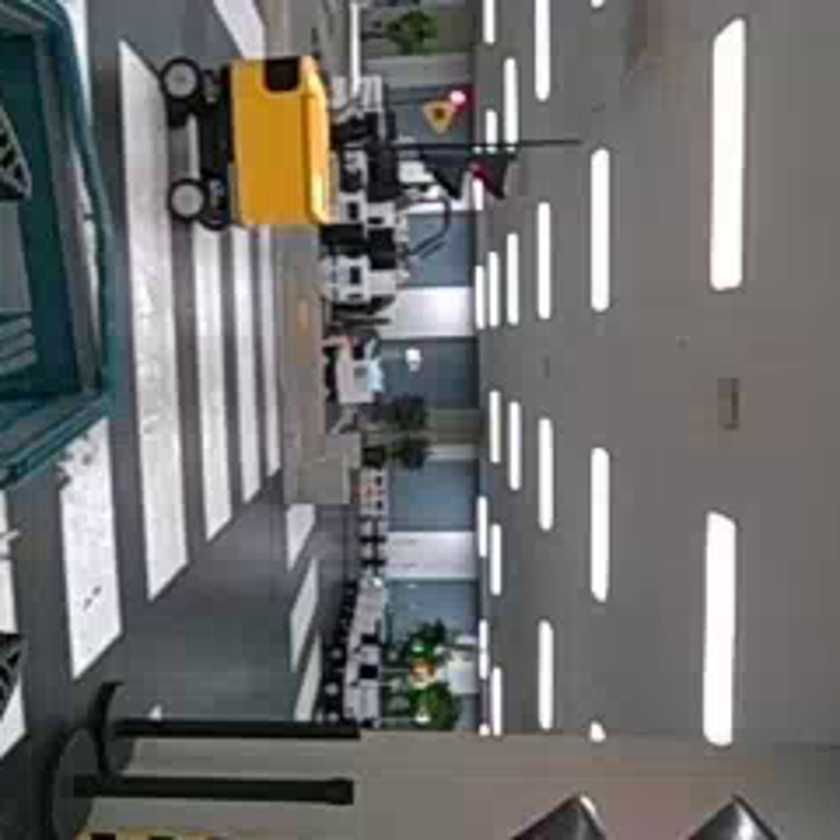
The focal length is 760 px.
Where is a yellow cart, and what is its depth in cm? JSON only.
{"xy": [253, 103], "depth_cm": 336.0}
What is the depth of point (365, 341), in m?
9.618
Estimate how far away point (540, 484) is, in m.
8.716
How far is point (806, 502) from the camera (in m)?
3.062
